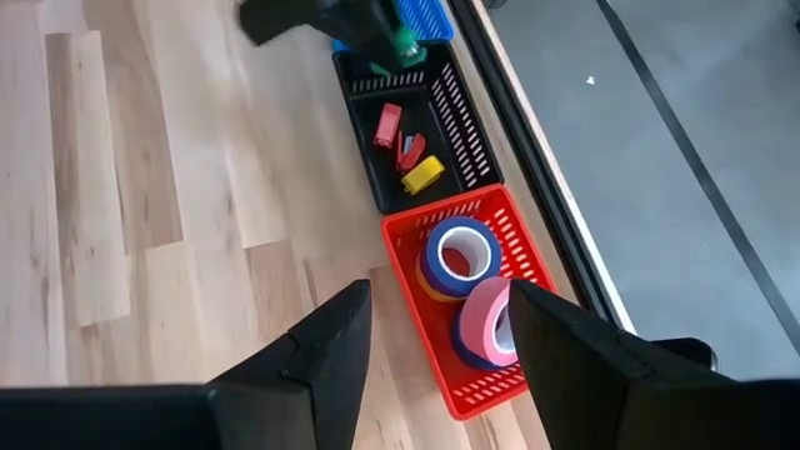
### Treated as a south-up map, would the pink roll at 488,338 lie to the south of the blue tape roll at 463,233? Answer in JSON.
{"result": "no"}

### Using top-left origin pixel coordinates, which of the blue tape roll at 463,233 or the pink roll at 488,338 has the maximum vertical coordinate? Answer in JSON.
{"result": "the pink roll"}

